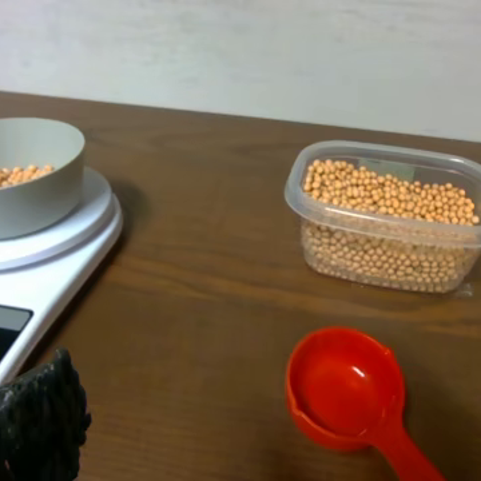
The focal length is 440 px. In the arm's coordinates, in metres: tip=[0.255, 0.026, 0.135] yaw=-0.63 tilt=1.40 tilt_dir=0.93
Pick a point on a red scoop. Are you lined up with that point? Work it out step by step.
Red scoop: at (344, 374)
Going straight down, the gripper lands: below the picture
Gap right in the picture ≈ 0.038 m
Gap up in the picture ≈ 0.111 m
Picture right, in the arm's axes = (cos(yaw), sin(yaw)) = (cos(-0.63), sin(-0.63)) = (0.808, -0.589)
Picture up, in the arm's axes = (-sin(yaw), cos(yaw)) = (0.589, 0.808)
Move = gap right * picture right + gap up * picture up = 0.038 * (0.808, -0.589) + 0.111 * (0.589, 0.808) = (0.096, 0.067) m
Target = tip + move = (0.255, 0.026) + (0.096, 0.067) = (0.351, 0.093) m
Distance to move = sqrt(0.096^2 + 0.067^2) = 0.117 m
Lined up (within 0.02 m)? 0.117 >= 0.02, so no
